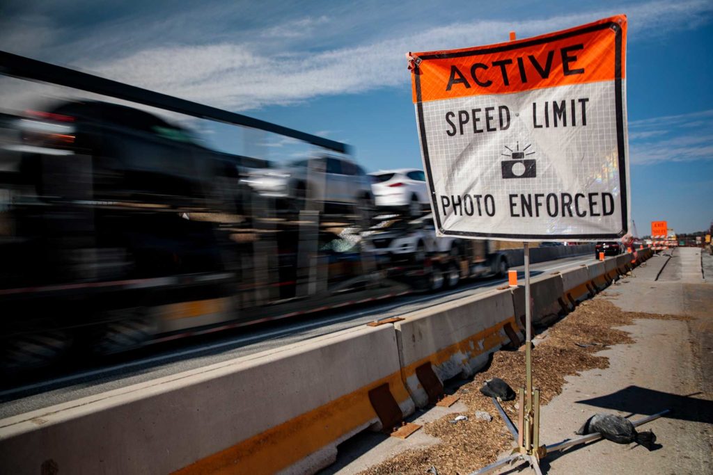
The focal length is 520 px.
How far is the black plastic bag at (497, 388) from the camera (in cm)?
515.2
